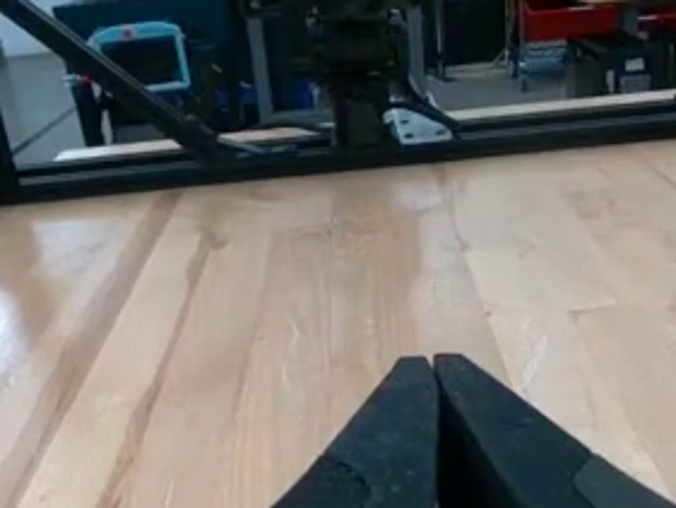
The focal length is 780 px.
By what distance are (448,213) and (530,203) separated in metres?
0.067

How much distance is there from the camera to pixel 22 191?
2.506ft

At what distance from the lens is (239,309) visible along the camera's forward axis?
50.9 cm

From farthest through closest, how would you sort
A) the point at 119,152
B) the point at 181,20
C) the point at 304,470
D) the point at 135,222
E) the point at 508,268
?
the point at 181,20 > the point at 119,152 > the point at 135,222 > the point at 508,268 > the point at 304,470

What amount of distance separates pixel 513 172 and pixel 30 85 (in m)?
4.142

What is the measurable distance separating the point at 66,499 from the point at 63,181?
47.1cm

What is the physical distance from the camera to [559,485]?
67 millimetres

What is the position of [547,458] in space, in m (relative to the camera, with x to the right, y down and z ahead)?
(0.020, 0.019, 0.073)

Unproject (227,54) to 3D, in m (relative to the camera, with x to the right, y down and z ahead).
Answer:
(-0.389, -0.706, 2.757)

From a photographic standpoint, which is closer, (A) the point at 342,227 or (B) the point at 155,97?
(A) the point at 342,227

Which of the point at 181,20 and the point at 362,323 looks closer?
the point at 362,323

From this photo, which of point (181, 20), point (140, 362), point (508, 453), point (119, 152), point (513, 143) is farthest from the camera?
point (181, 20)

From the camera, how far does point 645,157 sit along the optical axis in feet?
2.286

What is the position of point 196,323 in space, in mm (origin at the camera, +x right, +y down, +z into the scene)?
(-90, 44, 498)

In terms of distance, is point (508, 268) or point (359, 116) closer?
point (508, 268)

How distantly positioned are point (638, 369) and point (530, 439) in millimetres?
349

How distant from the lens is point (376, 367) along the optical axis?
0.427m

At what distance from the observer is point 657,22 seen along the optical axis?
3137 mm

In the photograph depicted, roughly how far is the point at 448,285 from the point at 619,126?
34.0 cm

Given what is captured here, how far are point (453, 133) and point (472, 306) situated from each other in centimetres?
31.8

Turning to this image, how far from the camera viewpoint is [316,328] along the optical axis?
1.556 ft

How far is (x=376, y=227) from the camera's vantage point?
611 mm

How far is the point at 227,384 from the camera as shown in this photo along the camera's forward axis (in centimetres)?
42.8
